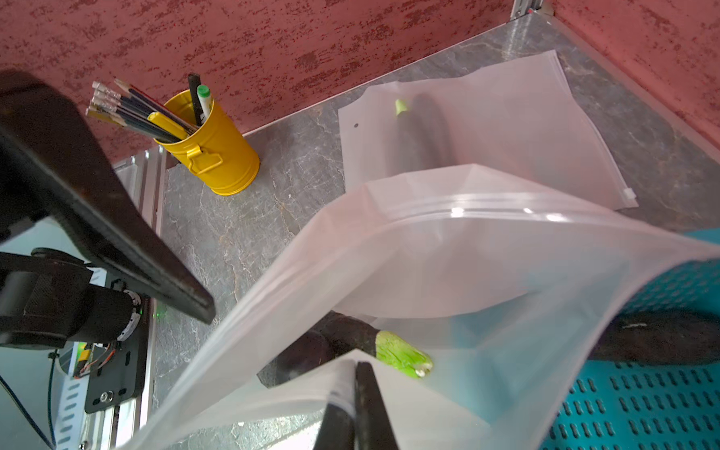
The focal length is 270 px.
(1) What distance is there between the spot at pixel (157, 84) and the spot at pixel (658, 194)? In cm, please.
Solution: around 70.3 cm
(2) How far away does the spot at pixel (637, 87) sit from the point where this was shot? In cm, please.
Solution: around 37.6 cm
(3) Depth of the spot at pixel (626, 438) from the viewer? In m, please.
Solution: around 0.229 m
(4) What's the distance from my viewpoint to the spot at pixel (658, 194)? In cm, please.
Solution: around 30.8 cm
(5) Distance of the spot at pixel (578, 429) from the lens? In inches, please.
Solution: around 9.3 in
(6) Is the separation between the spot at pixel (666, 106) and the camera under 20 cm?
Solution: no
